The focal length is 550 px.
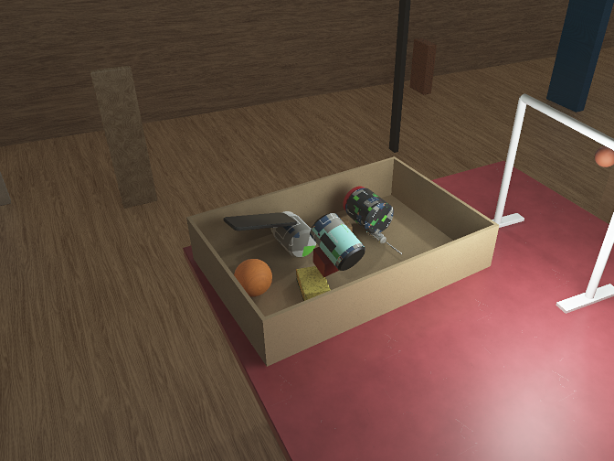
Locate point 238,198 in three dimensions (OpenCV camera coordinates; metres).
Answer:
(-0.363, -0.172, 2.954)

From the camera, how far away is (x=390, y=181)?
1.560 metres

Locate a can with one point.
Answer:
(337,241)

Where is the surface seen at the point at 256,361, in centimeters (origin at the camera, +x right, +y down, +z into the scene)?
(-9.8, 25.5, 108.3)

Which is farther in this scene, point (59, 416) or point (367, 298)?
point (59, 416)

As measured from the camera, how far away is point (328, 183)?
1.446 metres

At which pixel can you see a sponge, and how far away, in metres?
[311,282], 1.225 metres

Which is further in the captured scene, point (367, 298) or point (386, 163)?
point (386, 163)

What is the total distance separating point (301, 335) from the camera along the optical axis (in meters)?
1.077

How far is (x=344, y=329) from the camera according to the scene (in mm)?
1138

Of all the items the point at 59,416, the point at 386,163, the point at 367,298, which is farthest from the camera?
the point at 59,416

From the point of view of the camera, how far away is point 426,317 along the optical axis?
1169mm

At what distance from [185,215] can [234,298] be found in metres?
1.764

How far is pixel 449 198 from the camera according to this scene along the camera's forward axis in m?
1.360

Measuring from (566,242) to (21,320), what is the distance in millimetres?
1990

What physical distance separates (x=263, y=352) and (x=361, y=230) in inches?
19.54

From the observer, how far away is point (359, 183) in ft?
4.929

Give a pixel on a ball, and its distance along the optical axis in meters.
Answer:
(606,156), 1.050 meters

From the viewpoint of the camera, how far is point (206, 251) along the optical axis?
1.226 m

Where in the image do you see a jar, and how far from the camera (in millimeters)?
[368,209], 1341 millimeters

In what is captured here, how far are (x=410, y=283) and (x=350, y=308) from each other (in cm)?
15.6
